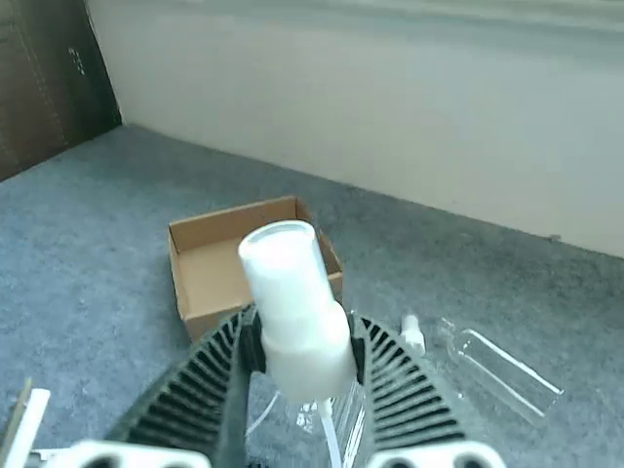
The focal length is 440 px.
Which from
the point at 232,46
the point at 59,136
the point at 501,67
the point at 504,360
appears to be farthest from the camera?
the point at 59,136

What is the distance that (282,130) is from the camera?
628 millimetres

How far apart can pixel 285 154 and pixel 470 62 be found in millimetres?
296

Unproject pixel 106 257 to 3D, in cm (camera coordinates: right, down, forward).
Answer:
(-25.2, 2.7, 51.4)

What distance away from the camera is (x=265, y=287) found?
0.358 feet

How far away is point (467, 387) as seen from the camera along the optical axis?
0.372 m

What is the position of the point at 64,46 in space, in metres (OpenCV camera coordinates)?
(-0.396, -0.290, 0.675)

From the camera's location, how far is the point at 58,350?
412mm

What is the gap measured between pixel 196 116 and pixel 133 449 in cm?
68.9

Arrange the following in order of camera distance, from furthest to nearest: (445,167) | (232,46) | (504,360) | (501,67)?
(232,46)
(445,167)
(501,67)
(504,360)

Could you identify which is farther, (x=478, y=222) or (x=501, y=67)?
(x=478, y=222)

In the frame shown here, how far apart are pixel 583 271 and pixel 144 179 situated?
58.0cm

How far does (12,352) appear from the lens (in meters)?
0.411

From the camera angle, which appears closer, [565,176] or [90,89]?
[565,176]

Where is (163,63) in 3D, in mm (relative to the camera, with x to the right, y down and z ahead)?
(-241, -259, 668)

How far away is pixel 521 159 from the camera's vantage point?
1.583 ft

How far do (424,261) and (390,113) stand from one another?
18.2 cm

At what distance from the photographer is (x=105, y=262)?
1.660 feet

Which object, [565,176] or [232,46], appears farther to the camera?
[232,46]

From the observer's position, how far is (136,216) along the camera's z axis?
1.888 ft

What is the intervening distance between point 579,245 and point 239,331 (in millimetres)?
504

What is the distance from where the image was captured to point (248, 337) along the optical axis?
11.4cm

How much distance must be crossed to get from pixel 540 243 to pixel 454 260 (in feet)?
0.350
